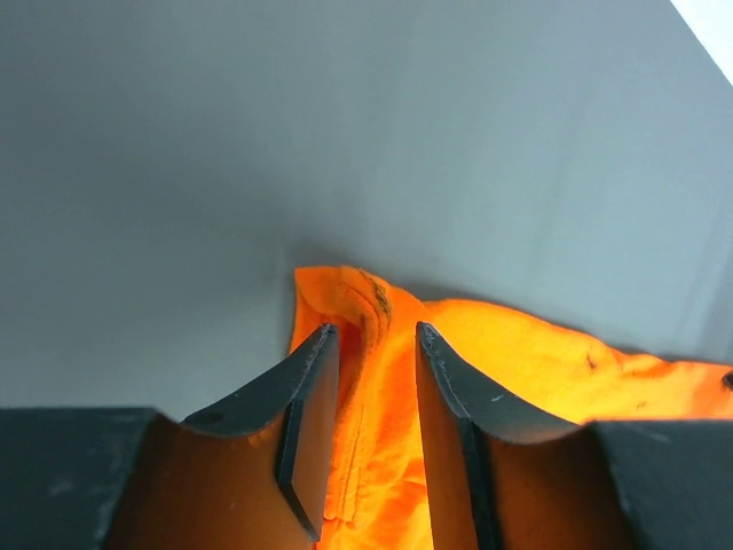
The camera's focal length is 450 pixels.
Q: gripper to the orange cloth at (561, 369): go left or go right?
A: Right.
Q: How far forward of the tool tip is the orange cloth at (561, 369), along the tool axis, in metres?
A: About 0.050 metres.
